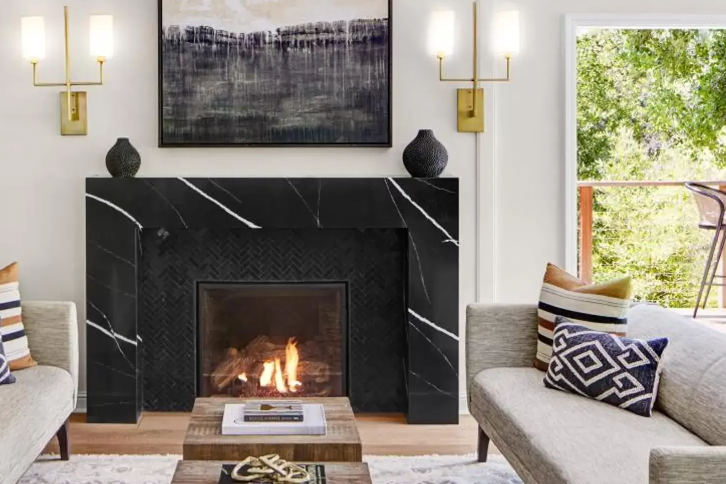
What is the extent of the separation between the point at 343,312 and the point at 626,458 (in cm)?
197

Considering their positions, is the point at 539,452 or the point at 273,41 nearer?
the point at 539,452

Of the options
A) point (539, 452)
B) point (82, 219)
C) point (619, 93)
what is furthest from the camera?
point (619, 93)

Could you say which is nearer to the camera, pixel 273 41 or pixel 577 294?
pixel 577 294

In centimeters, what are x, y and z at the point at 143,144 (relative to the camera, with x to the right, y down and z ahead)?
(-106, -47, 420)

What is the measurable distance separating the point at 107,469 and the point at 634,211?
5042 mm

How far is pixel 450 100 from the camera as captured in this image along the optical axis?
432 centimetres

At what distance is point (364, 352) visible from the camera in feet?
14.6

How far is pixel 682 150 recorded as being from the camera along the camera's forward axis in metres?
8.91

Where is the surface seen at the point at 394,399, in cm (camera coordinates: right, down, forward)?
(14, 77, 445)

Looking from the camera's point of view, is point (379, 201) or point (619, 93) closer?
point (379, 201)

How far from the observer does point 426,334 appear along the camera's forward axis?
14.0 feet

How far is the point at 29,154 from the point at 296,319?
1.54m

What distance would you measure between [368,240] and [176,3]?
4.83ft

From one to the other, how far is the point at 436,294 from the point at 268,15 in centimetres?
155

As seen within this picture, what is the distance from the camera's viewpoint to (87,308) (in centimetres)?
412

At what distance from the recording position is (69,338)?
11.8 feet

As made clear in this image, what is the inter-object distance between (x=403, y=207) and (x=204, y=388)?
4.41ft

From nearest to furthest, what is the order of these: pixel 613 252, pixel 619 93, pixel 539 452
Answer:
pixel 539 452 → pixel 613 252 → pixel 619 93

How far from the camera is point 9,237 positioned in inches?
164

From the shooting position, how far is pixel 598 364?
10.7ft

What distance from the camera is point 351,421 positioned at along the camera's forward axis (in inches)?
121

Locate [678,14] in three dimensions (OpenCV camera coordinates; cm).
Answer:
(148, -108, 436)
